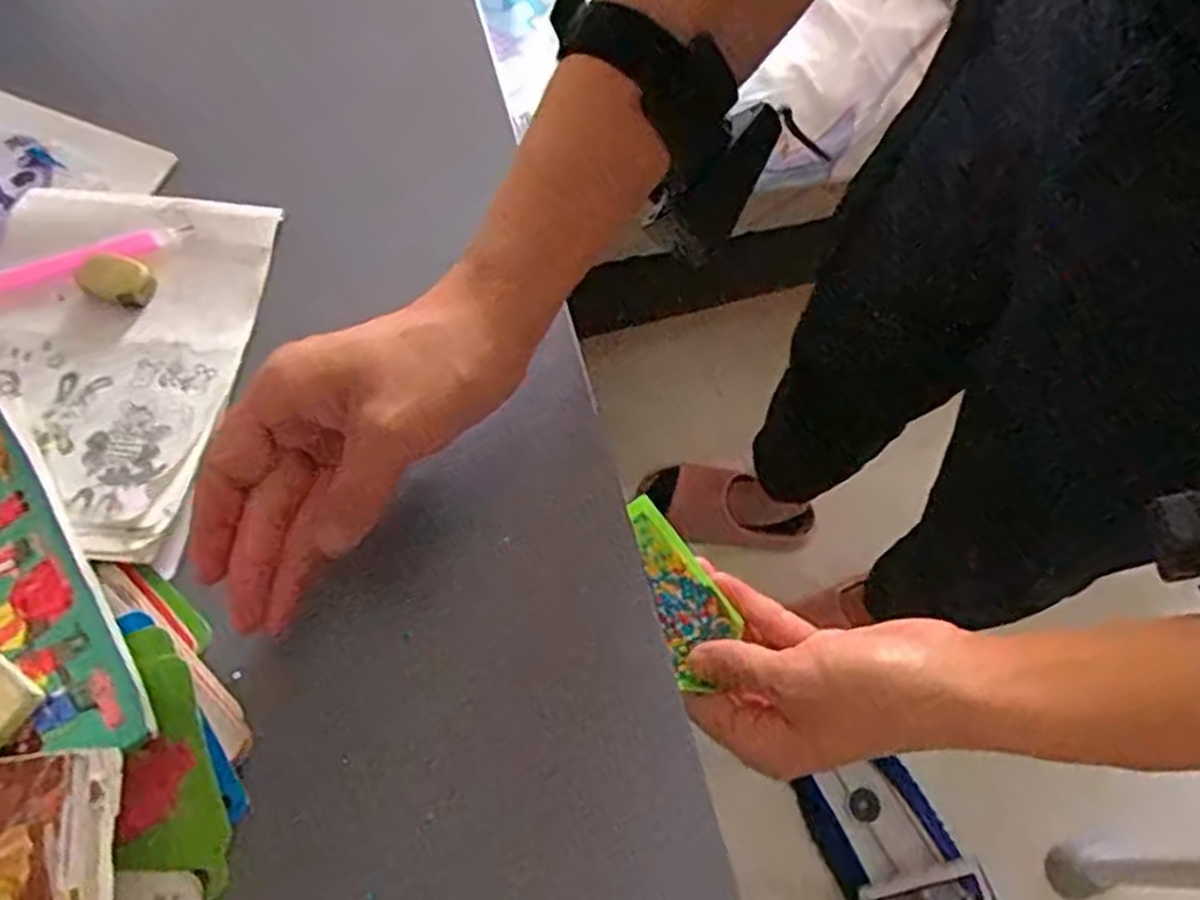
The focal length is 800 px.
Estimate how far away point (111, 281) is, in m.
0.373
